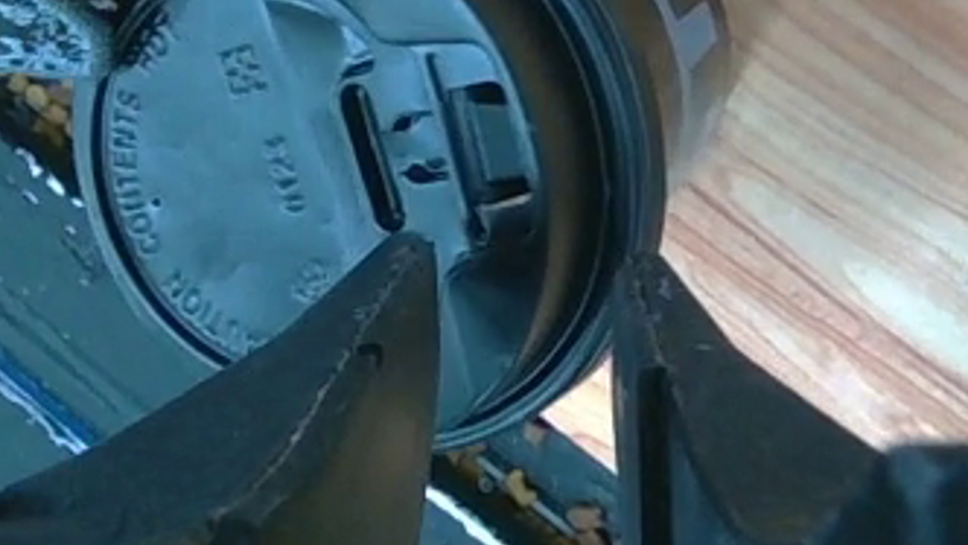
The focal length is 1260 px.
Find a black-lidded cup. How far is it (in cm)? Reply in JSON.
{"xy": [424, 24], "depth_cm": 15.0}
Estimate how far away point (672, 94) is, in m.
0.18
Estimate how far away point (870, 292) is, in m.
0.25
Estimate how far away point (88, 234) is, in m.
0.33
